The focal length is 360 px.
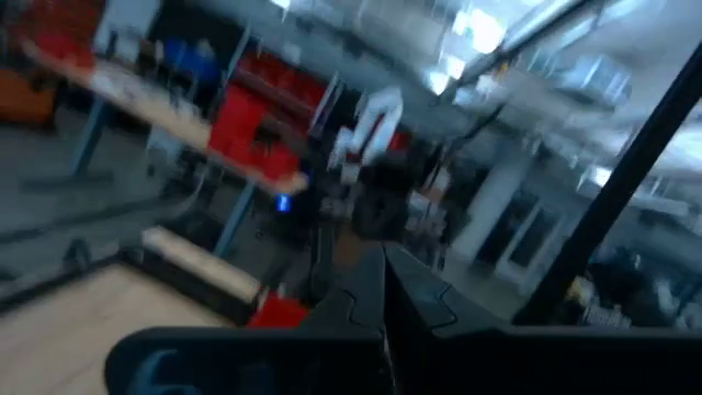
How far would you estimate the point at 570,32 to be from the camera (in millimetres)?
3319

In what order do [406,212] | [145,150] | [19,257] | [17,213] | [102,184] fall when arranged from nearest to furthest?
[406,212]
[19,257]
[17,213]
[102,184]
[145,150]

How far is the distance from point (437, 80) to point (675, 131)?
13.318 feet

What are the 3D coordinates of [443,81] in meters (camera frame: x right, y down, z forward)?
(1.103, -1.460, 4.337)

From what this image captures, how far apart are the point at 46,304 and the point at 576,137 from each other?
4775mm

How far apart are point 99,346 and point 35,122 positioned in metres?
3.670

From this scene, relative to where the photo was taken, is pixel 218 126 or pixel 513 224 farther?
pixel 513 224

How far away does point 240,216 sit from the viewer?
8.352 ft

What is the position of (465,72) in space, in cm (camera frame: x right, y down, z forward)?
(130.6, -149.3, 412.4)

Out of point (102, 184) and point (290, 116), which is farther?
point (290, 116)

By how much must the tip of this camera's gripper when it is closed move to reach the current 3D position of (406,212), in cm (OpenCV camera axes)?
(5.9, -0.4, 35.8)

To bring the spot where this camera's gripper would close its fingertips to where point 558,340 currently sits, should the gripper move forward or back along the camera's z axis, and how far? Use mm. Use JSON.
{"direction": "back", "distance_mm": 74}

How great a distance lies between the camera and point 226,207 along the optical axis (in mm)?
3639

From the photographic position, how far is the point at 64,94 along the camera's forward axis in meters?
3.282

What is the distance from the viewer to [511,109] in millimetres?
4246

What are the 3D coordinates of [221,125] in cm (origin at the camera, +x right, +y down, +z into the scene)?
(-81.8, -46.6, 218.7)

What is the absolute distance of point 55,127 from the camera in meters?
3.292

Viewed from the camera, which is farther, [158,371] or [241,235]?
[241,235]

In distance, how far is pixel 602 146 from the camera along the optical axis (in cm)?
406.1

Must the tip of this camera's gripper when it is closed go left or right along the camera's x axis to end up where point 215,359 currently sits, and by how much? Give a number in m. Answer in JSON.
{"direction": "left", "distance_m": 0.023}

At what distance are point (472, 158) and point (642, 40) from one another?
198.6 centimetres

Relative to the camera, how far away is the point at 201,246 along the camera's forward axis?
241.1cm

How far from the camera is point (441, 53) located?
4.248 meters

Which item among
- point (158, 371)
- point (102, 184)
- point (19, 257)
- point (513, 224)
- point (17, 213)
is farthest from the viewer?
point (513, 224)

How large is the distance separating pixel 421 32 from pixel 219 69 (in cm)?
244.9

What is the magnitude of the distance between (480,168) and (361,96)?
1773mm

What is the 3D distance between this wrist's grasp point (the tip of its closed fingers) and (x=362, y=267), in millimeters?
25
